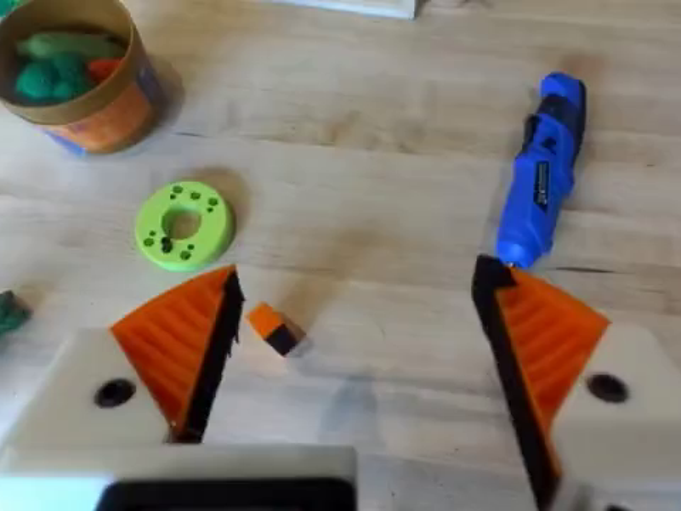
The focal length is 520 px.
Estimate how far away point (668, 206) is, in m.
0.497
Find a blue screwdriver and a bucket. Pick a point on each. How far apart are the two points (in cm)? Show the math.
Blue screwdriver: at (556, 125), depth ~ 48.9 cm
Bucket: at (100, 122), depth ~ 48.1 cm
Gap across the image ~ 42.6 cm
Depth gap = 48.9 - 48.1 = 0.8 cm
Distance = sqrt(gap across the image**2 + depth gap**2) = sqrt(42.6**2 + 0.8**2) = 42.6 cm
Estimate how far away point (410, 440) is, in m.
0.434
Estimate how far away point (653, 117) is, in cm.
53.2
